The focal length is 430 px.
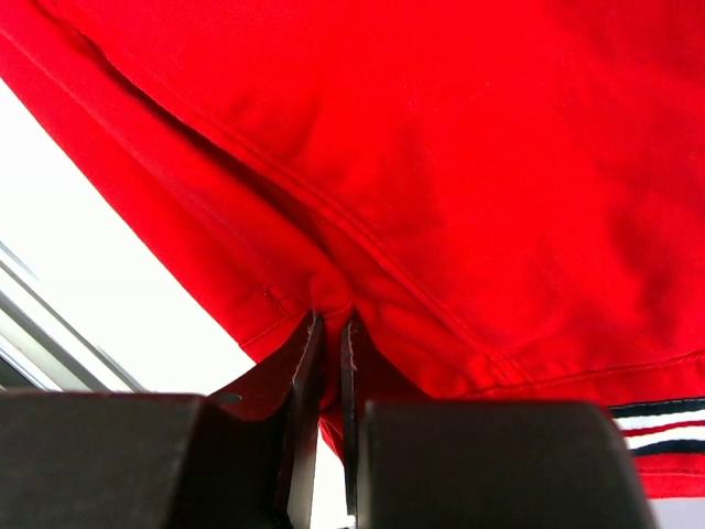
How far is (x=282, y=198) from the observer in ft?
0.434

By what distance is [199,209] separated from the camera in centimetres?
13.4

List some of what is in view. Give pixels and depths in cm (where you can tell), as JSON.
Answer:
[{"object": "striped band", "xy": [661, 424]}, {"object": "trousers", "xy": [441, 165], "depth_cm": 12.0}]

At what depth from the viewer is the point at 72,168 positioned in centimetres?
14.5

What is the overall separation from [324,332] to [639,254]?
95 mm

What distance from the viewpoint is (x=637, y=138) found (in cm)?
11.4

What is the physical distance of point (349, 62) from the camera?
0.374 feet

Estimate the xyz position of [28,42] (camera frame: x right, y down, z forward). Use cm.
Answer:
(-9.1, -6.4, 12.0)

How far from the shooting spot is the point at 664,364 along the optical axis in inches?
5.47

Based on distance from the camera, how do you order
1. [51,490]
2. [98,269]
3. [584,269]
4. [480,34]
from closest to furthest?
[51,490] < [480,34] < [584,269] < [98,269]

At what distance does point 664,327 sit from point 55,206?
0.208 m

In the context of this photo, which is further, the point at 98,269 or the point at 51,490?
the point at 98,269

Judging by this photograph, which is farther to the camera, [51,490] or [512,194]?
[512,194]

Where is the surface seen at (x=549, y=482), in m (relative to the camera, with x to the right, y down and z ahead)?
(0.014, 0.015, 0.030)

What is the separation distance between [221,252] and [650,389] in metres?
0.149

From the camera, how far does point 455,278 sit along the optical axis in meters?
0.132

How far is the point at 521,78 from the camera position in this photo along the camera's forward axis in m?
0.110

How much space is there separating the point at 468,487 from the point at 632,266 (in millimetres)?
123
